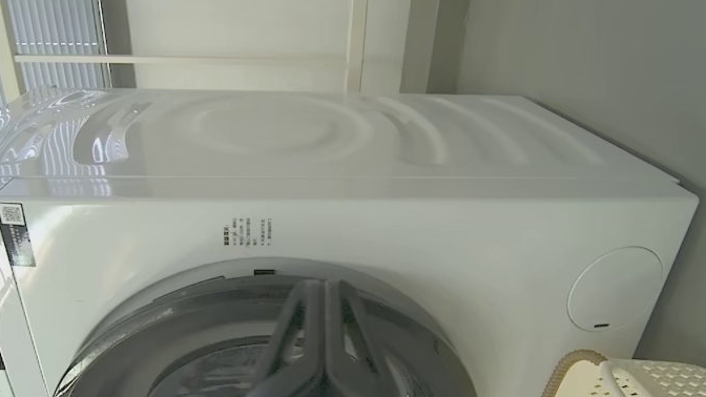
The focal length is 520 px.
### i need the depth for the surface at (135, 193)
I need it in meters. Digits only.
0.434

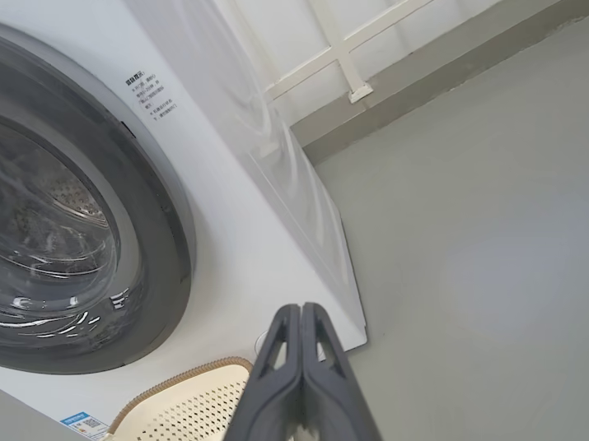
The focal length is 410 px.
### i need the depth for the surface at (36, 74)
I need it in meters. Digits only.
0.336

